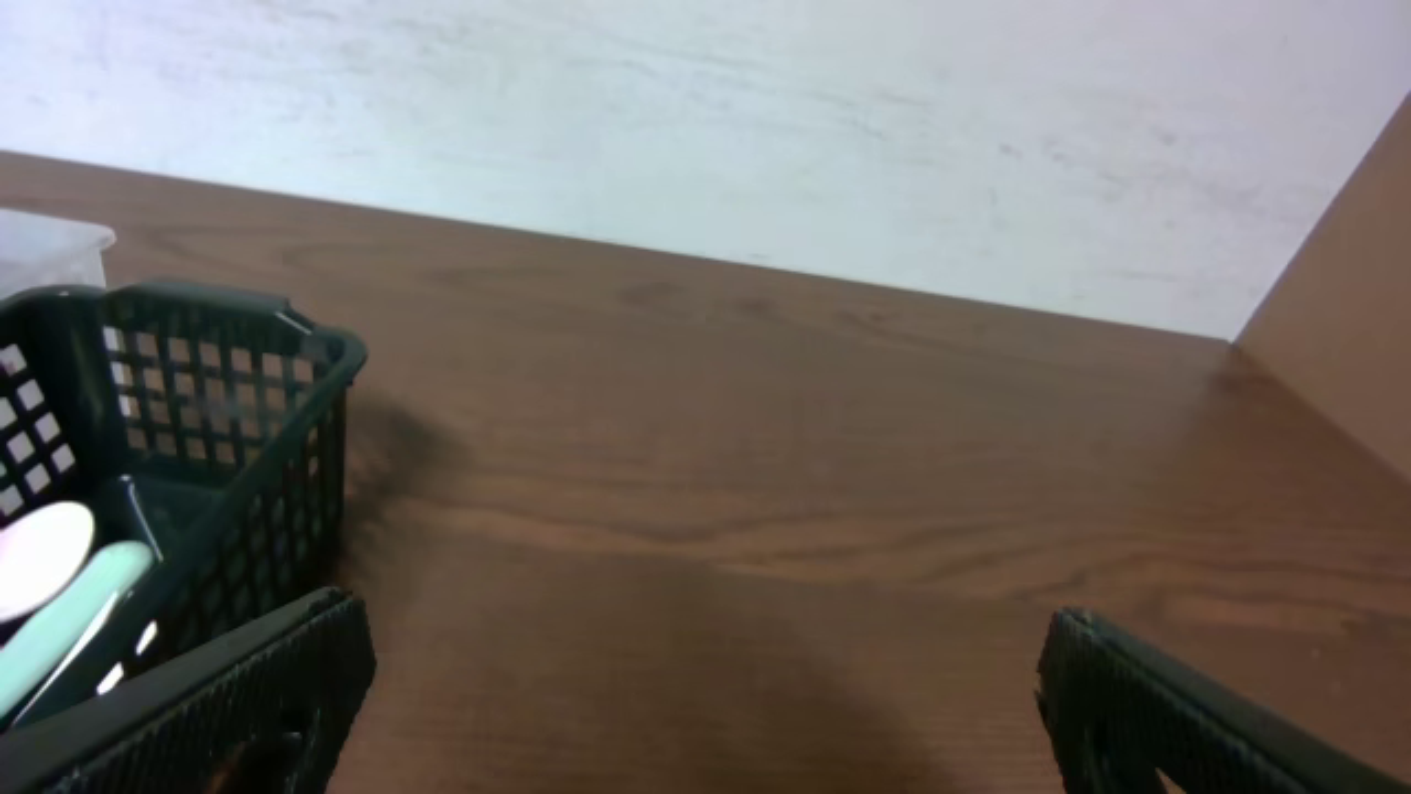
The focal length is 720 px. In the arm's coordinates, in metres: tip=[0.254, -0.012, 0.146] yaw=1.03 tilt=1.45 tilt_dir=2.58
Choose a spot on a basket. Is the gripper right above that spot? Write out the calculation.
Basket: at (173, 382)
Where the gripper would land: below the image
Gap right in the image ≈ -0.203 m
Gap up in the image ≈ 0.181 m
Image right, in the arm's axes = (cos(yaw), sin(yaw)) = (cos(1.03), sin(1.03)) = (0.515, 0.857)
Image up, in the arm's axes = (-sin(yaw), cos(yaw)) = (-0.857, 0.515)
Move = gap right × image right + gap up × image up = -0.203 × (0.515, 0.857) + 0.181 × (-0.857, 0.515) = (-0.260, -0.081) m
New position = tip + move = (0.254, -0.012) + (-0.260, -0.081) = (-0.006, -0.093) m
Length of the move = √((-0.260)² + (-0.081)²) = 0.272 m
Lined up (within 0.02 m)? 0.272 ≥ 0.02, so no
